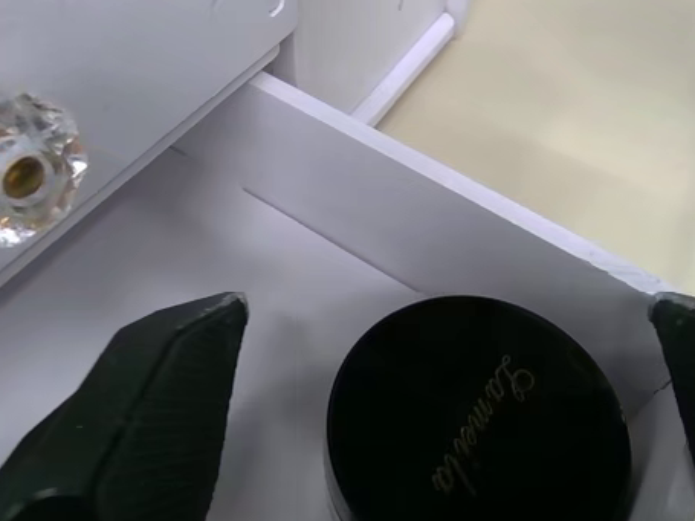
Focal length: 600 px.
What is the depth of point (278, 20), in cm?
11.8
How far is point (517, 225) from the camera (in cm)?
11.6
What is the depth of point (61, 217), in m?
0.08
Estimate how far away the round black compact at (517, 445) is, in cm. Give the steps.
Physical size ≈ 4.3 cm
Edges: (327, 445), (628, 445)
Apparent size = 628 − 327 = 301 px
Distance from the camera = focal length × physical size / apparent size = 600 × 4.3 / 301 = 8.6 cm
